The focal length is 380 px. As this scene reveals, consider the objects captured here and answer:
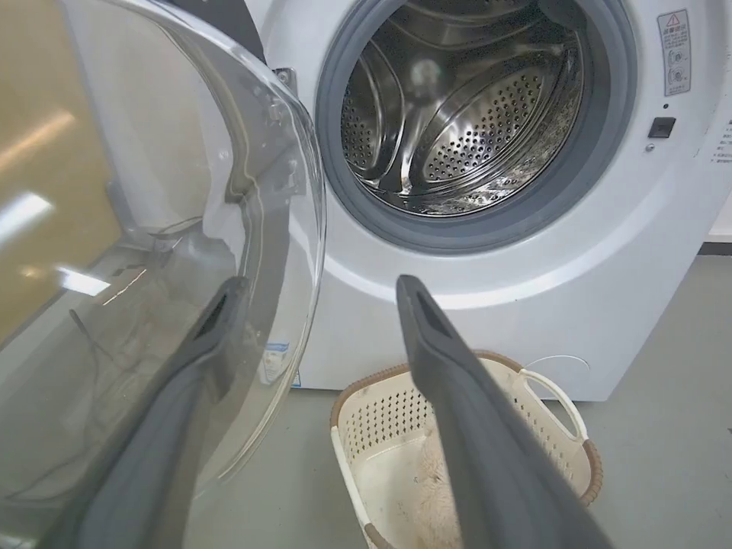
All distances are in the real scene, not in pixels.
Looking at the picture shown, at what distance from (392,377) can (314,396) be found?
21.1 cm

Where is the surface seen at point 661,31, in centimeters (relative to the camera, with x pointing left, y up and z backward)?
(-28.7, 23.6, -36.4)

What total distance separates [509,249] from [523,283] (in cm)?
5.9

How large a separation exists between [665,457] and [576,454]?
0.881 feet

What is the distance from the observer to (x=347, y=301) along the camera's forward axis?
0.55 m

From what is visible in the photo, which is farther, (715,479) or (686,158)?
(715,479)

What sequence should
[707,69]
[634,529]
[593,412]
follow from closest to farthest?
1. [707,69]
2. [634,529]
3. [593,412]

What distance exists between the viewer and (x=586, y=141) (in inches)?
17.33

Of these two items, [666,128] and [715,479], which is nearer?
[666,128]

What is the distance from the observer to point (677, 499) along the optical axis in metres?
0.57

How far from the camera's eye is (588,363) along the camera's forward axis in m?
0.61

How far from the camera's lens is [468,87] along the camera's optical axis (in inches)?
29.36

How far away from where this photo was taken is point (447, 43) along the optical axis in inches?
27.38

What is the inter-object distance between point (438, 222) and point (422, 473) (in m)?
0.33

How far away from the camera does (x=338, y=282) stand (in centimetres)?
53.1

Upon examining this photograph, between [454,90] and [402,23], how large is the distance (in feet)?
0.54

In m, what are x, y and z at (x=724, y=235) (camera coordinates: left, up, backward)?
(-0.976, 0.107, -1.054)

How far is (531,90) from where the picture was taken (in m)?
0.72

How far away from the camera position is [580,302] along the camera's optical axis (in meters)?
0.54

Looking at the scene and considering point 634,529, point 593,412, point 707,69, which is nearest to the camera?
point 707,69

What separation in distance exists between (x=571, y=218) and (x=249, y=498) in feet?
1.97

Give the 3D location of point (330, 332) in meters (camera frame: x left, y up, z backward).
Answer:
(0.057, -0.091, -0.588)
